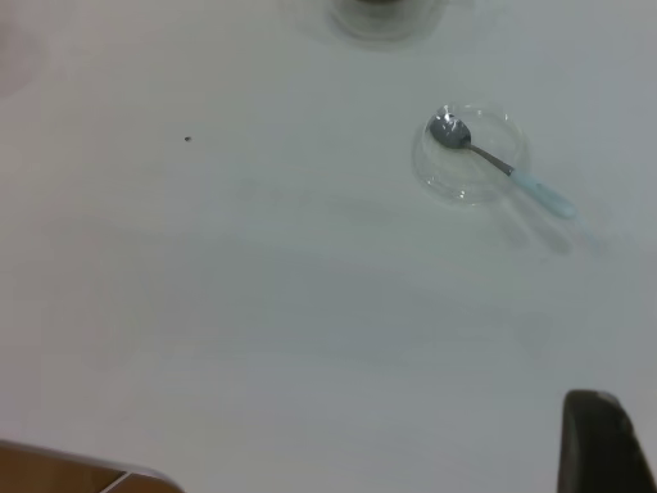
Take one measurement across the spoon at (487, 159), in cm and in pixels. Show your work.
Actual size ≈ 12.6 cm
Edge pixels: (431, 118), (566, 219)
Apparent size = √((566 − 431)² + (219 − 118)²) = 169 px
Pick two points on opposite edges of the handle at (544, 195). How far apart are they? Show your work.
Actual size ≈ 5.5 cm
Edge pixels: (510, 173), (574, 216)
Apparent size = √((574 − 510)² + (216 − 173)²) = 77 px
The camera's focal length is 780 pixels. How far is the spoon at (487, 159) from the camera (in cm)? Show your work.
Depth = focal length × actual size / apparent size = 780 × 12.6 / 169 = 58.2 cm
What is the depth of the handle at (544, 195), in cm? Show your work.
Depth = focal length × actual size / apparent size = 780 × 5.5 / 77 = 55.7 cm
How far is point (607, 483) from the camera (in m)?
0.10
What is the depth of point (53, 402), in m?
0.48
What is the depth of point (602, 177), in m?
0.56
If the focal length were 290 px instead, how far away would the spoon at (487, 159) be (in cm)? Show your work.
Depth = focal length × actual size / apparent size = 290 × 12.6 / 169 = 21.6 cm
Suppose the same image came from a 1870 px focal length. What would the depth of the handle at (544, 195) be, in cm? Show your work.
Depth = focal length × actual size / apparent size = 1870 × 5.5 / 77 = 133.6 cm
